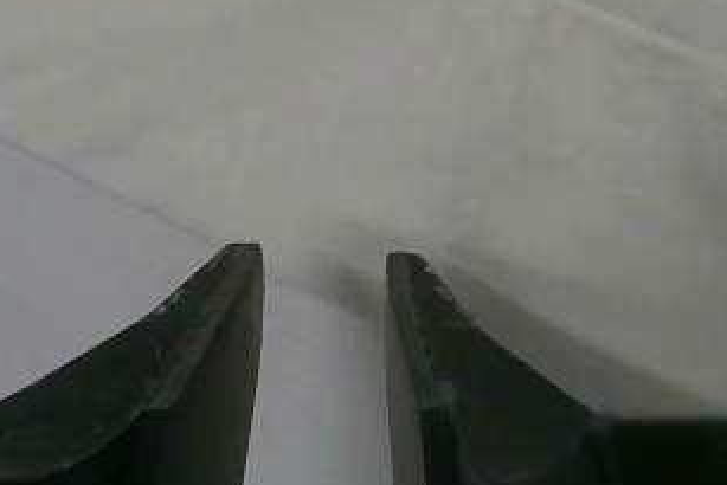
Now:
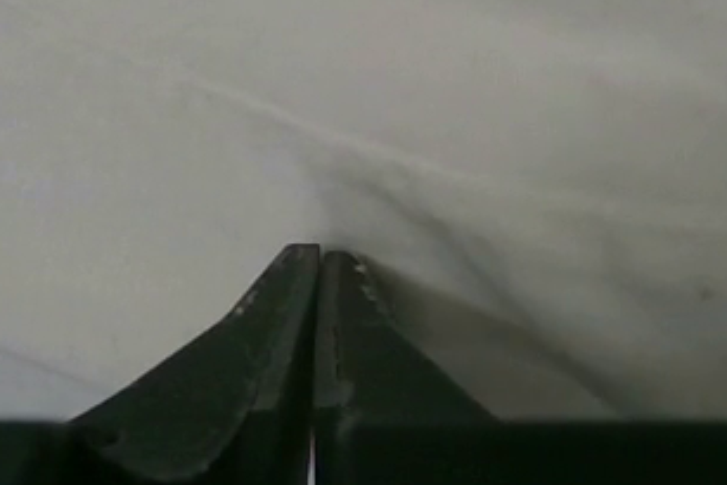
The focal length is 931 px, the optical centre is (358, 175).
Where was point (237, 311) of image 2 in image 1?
on the gripper
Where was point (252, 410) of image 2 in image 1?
on the gripper
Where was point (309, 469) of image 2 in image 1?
on the gripper
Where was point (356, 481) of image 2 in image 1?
on the gripper
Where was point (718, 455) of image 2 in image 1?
on the gripper
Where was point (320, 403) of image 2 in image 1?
on the gripper
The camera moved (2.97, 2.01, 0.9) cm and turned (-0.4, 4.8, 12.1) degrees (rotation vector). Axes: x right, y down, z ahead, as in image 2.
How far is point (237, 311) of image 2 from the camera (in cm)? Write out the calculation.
In image 1: it moves with the camera, so can't triangulate
Depth ≈ 11.5 cm
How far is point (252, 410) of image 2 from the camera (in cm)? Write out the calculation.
In image 1: it moves with the camera, so can't triangulate
Depth ≈ 8.3 cm
